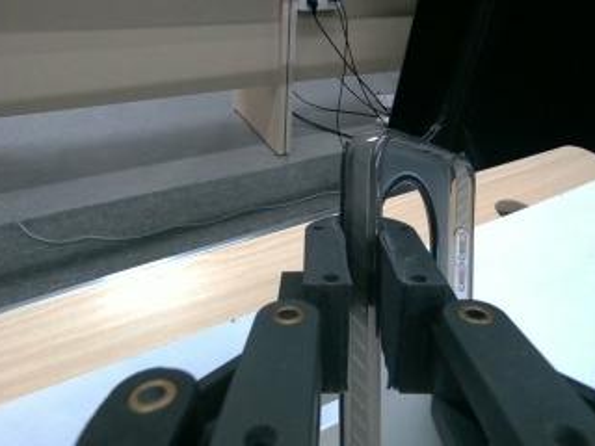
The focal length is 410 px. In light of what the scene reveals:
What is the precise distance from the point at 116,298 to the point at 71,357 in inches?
2.21

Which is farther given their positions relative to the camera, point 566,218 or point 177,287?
point 566,218

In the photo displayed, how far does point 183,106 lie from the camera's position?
2137 mm

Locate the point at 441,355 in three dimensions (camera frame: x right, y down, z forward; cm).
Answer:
(2.6, 2.4, 7.2)

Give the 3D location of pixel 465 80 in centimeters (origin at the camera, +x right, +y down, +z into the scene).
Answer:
(56.0, -47.2, 130.2)

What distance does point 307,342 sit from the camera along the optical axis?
64 millimetres

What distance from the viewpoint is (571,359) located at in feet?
0.922

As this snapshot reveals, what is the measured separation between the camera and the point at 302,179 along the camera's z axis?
5.450 ft

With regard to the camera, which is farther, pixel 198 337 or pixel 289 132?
pixel 289 132

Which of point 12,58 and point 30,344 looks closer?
point 30,344

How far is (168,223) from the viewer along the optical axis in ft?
4.646

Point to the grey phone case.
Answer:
(408, 199)

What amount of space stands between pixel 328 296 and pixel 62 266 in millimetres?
1380

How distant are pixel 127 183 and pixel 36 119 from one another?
0.755 meters

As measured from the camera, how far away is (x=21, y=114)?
130.1cm

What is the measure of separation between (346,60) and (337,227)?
162.9cm

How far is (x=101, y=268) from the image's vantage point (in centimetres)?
125.6

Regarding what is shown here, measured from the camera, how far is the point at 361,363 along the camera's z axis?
0.099 meters
